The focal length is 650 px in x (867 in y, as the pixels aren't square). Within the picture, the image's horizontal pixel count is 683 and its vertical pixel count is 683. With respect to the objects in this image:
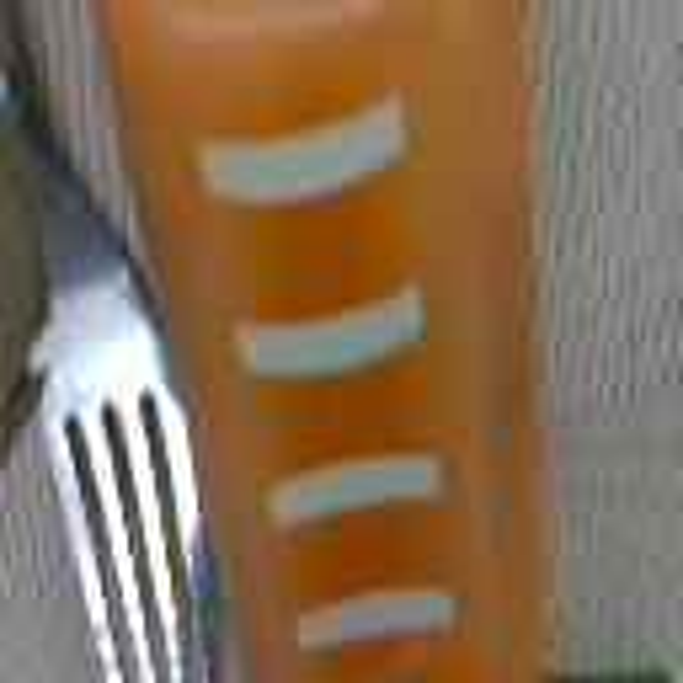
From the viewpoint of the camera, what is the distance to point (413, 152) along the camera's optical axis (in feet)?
0.219

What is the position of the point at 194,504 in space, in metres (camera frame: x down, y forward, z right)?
(0.021, 0.115, -0.026)

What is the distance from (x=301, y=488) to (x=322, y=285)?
2.0 cm

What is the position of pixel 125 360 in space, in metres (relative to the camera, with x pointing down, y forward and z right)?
(0.001, 0.108, -0.036)

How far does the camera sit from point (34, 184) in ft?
0.326

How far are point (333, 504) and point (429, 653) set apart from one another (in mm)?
22

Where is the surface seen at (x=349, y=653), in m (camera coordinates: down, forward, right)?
(0.031, 0.087, 0.001)

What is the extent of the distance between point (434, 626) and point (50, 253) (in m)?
0.072

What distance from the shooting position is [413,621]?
86 millimetres

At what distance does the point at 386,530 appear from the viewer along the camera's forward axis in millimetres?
81

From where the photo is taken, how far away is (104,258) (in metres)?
0.103

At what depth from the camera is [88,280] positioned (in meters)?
0.104

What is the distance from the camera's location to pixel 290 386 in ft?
0.244

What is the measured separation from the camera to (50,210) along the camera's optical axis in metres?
0.101

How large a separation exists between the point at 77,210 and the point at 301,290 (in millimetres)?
49

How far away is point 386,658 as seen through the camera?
87mm
